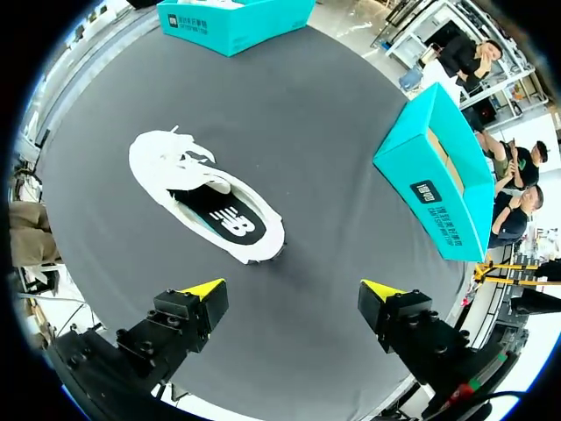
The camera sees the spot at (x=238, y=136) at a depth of 11.1 in.
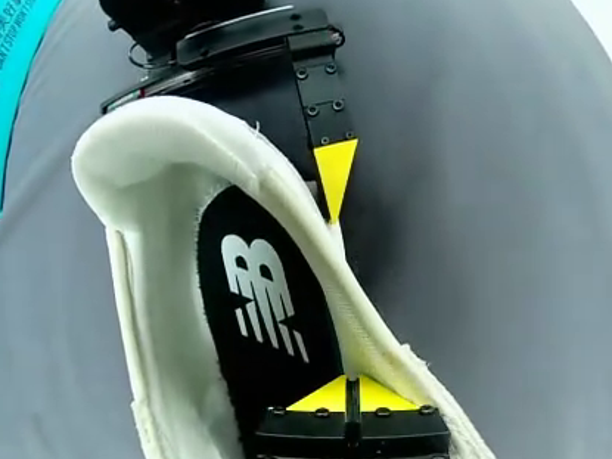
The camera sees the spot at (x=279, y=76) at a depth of 7.1 in.
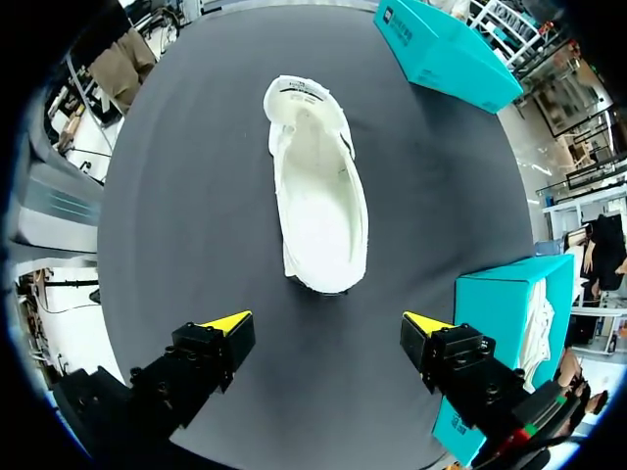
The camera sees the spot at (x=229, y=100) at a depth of 10.3 in.
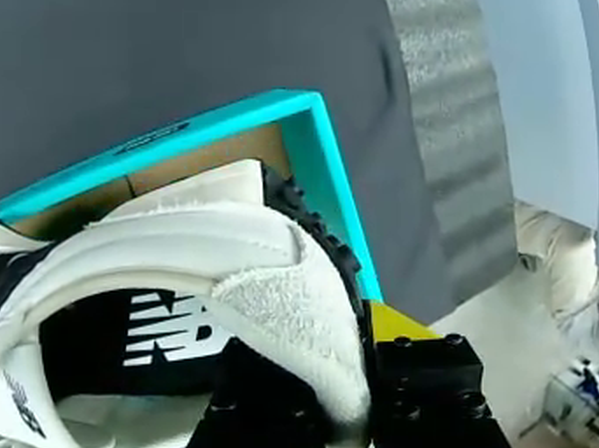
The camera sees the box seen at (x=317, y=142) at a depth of 8.1 in.
